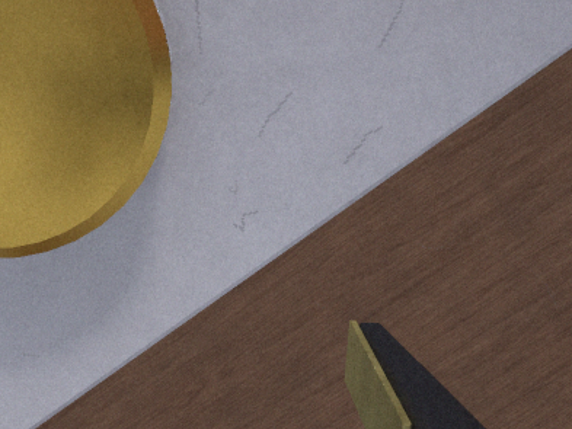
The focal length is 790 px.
Question: If I drew a straight line from the point at <233, 23> to the point at <141, 259>, how long would it be? I need it in cm. Answer in JSON.
Answer: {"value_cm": 7}

Question: Which of these is closer to the viewer: the point at <130, 224> or the point at <491, 147>? Answer in JSON.
Answer: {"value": "point at <130, 224>"}

Question: Is the gap between the camera and the point at <66, 150> smaller than 11 centimeters? Answer in JSON.
Answer: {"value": false}

